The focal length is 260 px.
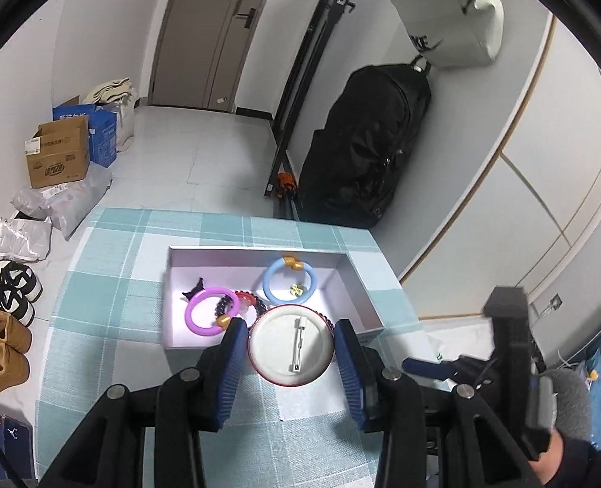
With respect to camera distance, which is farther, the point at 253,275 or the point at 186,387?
the point at 253,275

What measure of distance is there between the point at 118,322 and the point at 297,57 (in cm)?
224.1

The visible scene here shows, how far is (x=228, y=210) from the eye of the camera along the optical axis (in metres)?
1.047

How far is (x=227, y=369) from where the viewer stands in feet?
0.251

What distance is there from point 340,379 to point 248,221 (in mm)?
242

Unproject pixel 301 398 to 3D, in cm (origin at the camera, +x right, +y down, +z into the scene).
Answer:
(0.3, 13.6, 19.7)

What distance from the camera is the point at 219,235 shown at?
320 mm

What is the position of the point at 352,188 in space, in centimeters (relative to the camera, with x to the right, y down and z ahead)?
(11.3, -12.2, 54.1)

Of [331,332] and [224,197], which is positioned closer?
[331,332]

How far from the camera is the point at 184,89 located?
1.861 metres

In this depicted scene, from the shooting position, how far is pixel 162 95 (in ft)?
5.985

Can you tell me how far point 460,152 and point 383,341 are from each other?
382 mm

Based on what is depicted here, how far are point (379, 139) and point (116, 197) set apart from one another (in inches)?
40.33

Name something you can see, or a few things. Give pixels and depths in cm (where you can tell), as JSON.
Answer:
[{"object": "purple bangle", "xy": [207, 317]}, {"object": "grey box", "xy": [362, 303], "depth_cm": 24.1}, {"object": "round pin badge", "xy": [292, 345], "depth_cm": 11.6}, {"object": "blue bangle", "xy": [288, 281]}, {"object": "black bag", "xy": [368, 148], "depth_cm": 47.3}]

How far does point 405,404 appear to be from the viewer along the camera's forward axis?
59 millimetres

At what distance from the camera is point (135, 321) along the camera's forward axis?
0.633 ft

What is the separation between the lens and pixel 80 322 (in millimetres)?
164

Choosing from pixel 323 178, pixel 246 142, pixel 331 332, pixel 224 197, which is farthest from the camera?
pixel 246 142
